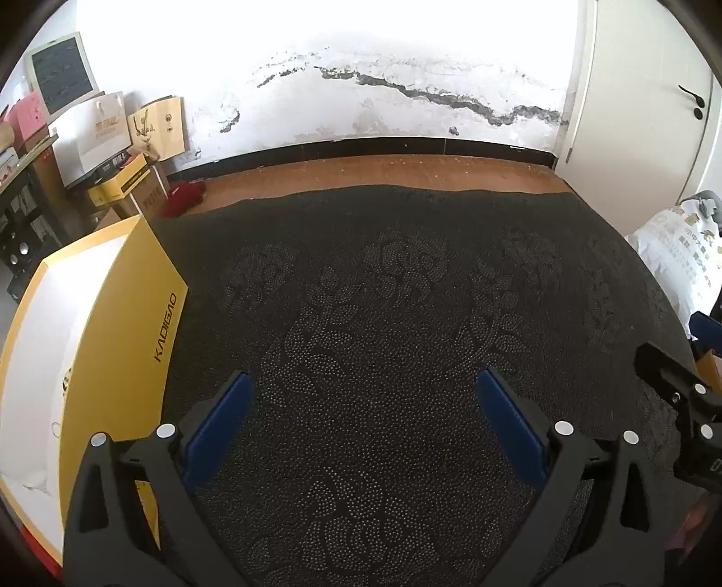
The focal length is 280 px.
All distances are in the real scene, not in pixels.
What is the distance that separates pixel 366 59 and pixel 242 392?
4.765 ft

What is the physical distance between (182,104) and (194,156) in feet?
1.101

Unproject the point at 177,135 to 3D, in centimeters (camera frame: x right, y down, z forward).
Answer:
(-96.5, -82.0, 103.8)

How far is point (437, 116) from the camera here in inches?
48.32

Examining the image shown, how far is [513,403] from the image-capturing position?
0.080 m

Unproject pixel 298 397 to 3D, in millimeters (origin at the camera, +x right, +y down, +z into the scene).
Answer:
(-49, 80, 200)

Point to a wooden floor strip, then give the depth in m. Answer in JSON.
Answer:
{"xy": [361, 171], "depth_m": 1.282}

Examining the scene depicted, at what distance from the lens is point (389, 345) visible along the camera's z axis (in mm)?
226

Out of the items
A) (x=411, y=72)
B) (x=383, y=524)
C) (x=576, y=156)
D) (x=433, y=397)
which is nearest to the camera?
(x=383, y=524)

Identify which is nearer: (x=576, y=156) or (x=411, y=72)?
(x=411, y=72)

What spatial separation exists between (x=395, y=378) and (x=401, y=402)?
0.81 inches

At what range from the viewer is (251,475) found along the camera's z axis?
0.159 meters

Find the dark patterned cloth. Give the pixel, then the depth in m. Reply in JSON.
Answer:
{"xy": [397, 316], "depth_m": 0.244}

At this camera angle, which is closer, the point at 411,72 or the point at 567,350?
the point at 567,350

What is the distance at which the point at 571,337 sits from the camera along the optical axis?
0.218 meters

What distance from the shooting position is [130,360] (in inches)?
6.13

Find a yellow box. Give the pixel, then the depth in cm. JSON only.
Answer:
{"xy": [135, 325], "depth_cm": 16.8}

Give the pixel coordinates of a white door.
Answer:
[645, 112]

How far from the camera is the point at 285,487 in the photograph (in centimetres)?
15.5

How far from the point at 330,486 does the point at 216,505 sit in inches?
3.63

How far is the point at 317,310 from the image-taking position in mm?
249
